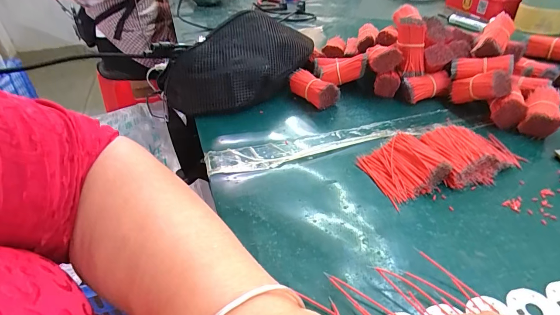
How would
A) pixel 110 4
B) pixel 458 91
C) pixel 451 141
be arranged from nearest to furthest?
1. pixel 451 141
2. pixel 458 91
3. pixel 110 4

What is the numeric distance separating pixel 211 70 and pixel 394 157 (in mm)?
262

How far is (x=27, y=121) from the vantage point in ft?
0.67

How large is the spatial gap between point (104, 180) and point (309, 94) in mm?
293

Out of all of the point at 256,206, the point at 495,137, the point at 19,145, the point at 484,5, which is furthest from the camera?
the point at 484,5

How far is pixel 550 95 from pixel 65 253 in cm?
51.6

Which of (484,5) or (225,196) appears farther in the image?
(484,5)

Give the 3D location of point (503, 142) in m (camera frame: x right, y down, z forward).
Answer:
(0.257, -0.017, 0.385)

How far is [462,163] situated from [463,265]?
113mm

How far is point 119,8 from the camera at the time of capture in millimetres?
1067

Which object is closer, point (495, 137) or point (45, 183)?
point (45, 183)

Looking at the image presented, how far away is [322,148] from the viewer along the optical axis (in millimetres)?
381

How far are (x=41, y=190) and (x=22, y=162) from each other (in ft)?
0.06

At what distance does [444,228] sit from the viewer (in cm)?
28.3

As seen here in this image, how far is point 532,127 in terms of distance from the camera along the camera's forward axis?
383 mm

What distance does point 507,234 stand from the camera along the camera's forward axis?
0.907ft

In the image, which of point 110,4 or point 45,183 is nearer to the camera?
point 45,183

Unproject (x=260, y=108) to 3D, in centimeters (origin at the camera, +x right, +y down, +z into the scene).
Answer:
(-2.7, -6.7, 45.3)

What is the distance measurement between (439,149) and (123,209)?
30.0 cm

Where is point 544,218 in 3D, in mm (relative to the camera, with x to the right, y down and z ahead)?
(229, 53, 290)

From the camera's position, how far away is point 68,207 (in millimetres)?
222

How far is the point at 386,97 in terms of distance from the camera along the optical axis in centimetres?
47.3

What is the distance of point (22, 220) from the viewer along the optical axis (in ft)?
0.64
